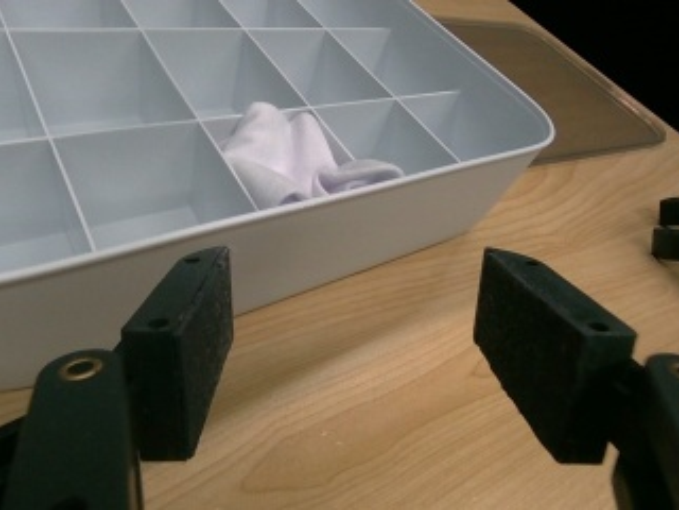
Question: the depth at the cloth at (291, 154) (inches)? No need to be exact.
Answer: approximately 9 inches

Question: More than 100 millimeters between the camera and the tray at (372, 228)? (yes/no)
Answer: yes

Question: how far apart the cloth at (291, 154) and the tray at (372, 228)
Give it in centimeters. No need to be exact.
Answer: approximately 5 centimeters

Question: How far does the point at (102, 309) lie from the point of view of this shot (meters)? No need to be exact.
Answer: approximately 0.14 meters

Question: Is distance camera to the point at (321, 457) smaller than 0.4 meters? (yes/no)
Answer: yes

